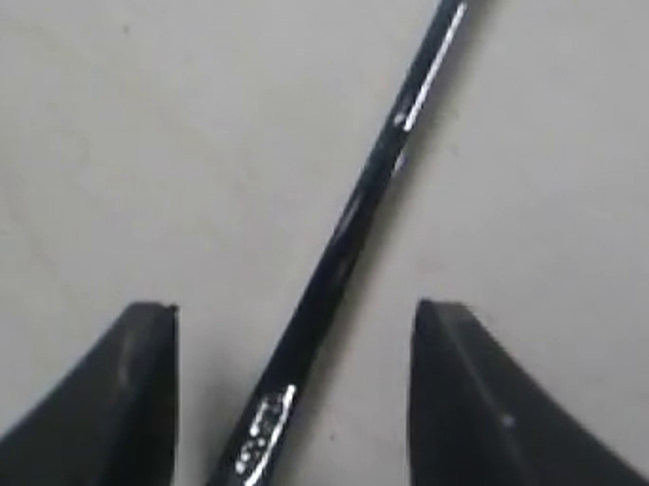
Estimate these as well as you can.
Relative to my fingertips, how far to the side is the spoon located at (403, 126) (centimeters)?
1.6 cm right to line up with the spoon located at (403, 126).

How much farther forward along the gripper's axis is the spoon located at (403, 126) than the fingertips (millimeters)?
Estimated 24 mm.

